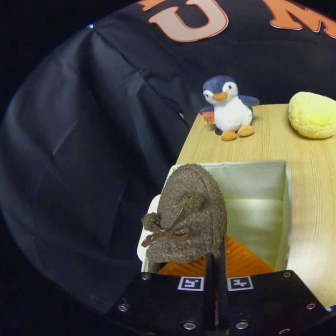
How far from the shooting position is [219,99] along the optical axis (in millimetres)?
361

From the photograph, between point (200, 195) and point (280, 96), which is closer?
point (200, 195)

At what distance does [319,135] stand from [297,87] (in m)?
0.309

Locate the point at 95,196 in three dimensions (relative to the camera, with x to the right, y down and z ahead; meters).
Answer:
(-0.342, 0.138, 0.635)

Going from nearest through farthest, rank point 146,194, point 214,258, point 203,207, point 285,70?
point 214,258 < point 203,207 < point 285,70 < point 146,194

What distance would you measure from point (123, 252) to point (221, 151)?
2.289ft

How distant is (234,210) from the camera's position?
11.12 inches

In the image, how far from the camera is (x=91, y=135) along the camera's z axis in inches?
25.13

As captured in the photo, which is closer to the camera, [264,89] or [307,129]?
[307,129]

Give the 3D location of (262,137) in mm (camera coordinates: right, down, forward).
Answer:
(280, -113, 393)

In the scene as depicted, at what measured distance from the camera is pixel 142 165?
0.875 meters

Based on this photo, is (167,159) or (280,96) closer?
(280,96)

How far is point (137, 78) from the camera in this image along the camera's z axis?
66.8cm

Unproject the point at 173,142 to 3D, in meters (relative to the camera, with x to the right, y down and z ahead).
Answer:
(0.025, -0.179, 0.925)

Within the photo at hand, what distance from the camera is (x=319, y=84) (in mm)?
269

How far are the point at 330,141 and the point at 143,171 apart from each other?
866 mm

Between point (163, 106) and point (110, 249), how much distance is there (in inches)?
34.55

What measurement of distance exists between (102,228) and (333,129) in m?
0.943

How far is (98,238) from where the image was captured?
584mm

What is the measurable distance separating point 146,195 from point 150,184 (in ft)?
0.278

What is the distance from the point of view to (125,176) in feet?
2.538

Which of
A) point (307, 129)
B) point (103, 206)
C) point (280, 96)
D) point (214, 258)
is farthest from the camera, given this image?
point (103, 206)

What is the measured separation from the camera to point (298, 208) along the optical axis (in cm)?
22.7
